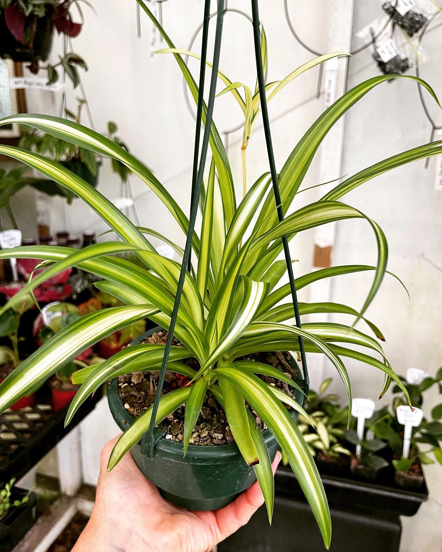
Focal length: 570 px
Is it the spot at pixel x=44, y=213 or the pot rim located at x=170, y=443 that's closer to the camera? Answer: The pot rim located at x=170, y=443.
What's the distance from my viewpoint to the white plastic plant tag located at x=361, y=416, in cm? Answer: About 84.8 cm.
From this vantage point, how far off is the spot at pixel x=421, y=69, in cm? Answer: About 82.7 cm.
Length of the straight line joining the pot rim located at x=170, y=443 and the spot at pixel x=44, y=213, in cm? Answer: About 70.0 cm.
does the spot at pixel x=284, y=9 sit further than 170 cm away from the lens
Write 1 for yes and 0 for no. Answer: 0
